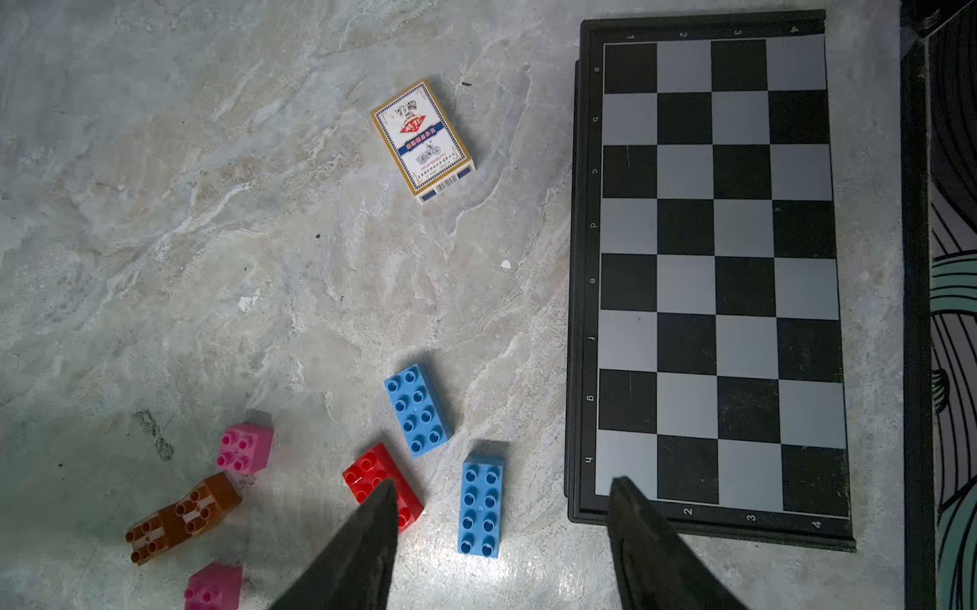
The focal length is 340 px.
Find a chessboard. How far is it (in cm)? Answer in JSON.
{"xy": [707, 377], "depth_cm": 23.5}
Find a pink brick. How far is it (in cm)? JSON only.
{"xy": [246, 441], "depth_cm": 28.5}
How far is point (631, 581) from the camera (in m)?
0.082
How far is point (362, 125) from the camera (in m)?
0.319
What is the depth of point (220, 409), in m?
0.309
